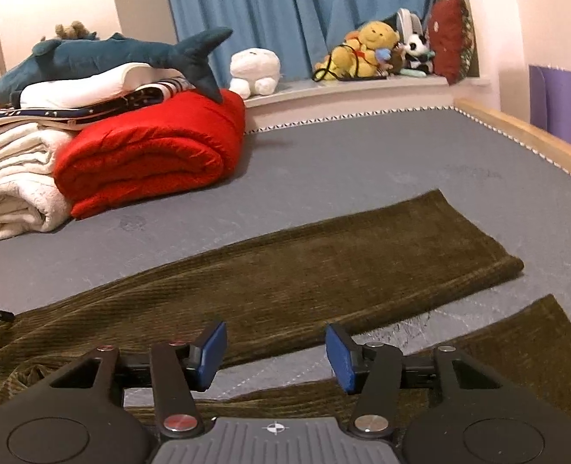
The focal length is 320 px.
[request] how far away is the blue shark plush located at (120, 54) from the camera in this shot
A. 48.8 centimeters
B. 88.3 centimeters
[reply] B.
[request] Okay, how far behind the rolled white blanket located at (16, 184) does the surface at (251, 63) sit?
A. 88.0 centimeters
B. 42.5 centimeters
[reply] B.
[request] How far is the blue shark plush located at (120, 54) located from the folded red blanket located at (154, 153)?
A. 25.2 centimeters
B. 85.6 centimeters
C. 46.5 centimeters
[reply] C.
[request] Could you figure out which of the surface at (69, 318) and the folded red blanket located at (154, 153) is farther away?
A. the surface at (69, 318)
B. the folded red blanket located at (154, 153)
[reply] B.
